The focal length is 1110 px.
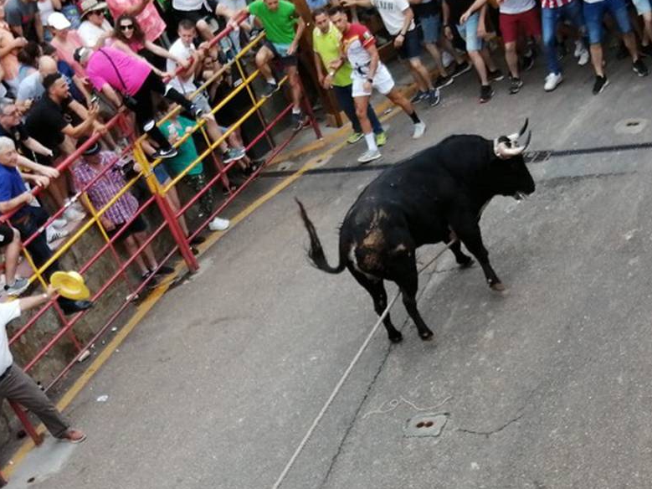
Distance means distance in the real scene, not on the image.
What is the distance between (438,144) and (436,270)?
49.3 inches

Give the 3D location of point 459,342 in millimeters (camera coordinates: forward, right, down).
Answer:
(9219, 1100, 808)

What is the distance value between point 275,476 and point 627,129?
220 inches

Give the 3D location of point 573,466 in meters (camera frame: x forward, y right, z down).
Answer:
(7.37, 1.62, 1.45)

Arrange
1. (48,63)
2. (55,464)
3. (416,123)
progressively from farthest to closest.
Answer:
(416,123), (48,63), (55,464)

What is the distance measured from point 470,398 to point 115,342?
415 centimetres

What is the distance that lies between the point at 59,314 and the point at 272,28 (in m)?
4.82

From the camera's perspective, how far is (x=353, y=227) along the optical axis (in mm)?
9148

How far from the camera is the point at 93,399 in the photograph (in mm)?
10281

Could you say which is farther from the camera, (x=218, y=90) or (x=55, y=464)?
(x=218, y=90)

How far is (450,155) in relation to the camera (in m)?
9.78

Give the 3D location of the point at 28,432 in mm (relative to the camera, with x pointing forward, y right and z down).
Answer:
(9954, -2681, 1691)

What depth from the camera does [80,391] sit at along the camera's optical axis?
1047cm

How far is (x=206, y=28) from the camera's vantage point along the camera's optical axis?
1293 cm

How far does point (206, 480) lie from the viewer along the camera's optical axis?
8.69 meters

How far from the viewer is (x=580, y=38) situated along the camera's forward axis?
13670 millimetres

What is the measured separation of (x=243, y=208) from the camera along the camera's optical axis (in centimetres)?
1303

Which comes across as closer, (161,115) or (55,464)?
(55,464)

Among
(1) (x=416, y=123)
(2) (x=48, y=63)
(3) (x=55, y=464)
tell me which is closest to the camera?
(3) (x=55, y=464)

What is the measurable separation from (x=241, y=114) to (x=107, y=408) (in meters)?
4.79

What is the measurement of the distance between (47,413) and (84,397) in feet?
2.64

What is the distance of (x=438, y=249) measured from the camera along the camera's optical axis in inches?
426
